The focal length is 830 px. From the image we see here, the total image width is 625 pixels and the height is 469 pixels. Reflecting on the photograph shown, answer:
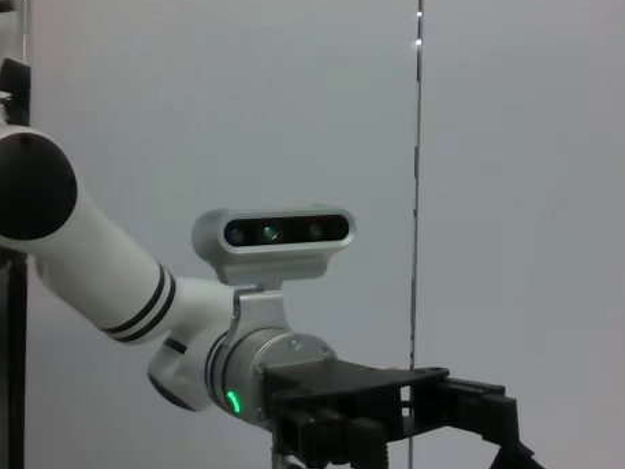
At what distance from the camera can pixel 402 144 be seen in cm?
78.3

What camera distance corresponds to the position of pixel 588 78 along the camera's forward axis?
77.3 cm

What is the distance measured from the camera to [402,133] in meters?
0.78

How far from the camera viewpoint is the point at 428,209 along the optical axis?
30.90 inches

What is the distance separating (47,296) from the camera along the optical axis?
808 mm

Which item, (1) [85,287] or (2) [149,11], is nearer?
(1) [85,287]

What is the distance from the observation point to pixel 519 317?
78.6 cm

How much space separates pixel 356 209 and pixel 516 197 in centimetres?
15.2

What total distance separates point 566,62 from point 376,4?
7.38 inches

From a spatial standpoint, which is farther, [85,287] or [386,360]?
[386,360]

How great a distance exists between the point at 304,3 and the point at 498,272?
0.32 metres

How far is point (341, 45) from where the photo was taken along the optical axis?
0.78 meters

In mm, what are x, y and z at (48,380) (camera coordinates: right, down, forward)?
(-252, 139, 812)

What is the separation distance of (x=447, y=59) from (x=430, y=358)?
285mm

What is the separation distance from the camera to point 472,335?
0.79 metres

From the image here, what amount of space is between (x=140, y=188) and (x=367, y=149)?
8.66 inches

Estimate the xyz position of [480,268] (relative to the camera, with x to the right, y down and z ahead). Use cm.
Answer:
(16.0, 3.3, 78.5)

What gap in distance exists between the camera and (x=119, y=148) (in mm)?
795

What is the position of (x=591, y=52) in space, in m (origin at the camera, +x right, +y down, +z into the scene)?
(0.263, -0.172, 0.772)

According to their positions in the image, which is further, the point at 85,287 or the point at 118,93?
the point at 118,93

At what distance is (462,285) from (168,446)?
1.047 ft
